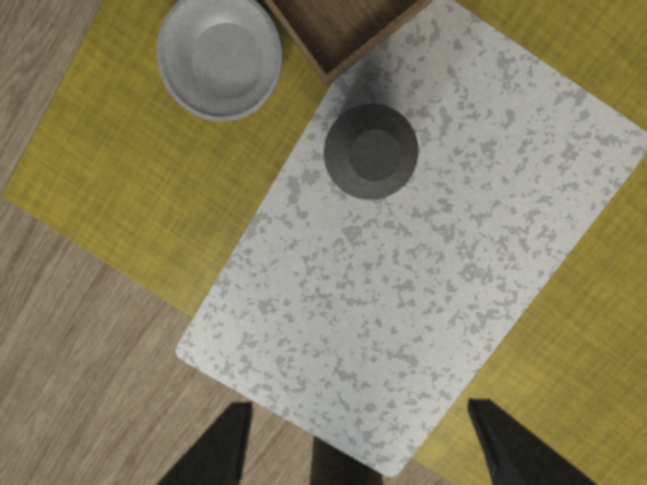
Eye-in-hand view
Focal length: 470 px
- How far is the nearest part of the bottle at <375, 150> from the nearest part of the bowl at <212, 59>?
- 54 millimeters
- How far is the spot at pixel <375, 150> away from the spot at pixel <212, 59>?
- 194 millimeters
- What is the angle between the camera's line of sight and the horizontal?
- 77°
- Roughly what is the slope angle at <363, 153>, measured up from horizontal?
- 0°
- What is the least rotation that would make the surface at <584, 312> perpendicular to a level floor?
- 90°
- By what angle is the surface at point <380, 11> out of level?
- 0°
